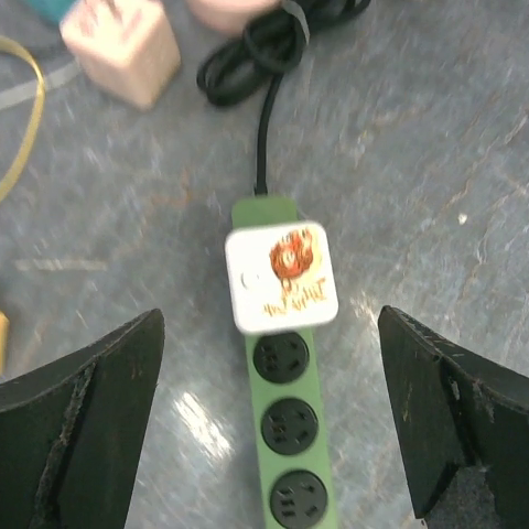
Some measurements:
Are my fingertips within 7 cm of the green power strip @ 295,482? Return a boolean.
false
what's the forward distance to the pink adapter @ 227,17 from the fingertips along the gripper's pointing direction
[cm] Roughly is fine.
29 cm
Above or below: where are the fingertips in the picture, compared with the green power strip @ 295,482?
above
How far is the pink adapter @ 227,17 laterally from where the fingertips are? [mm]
left by 36 mm
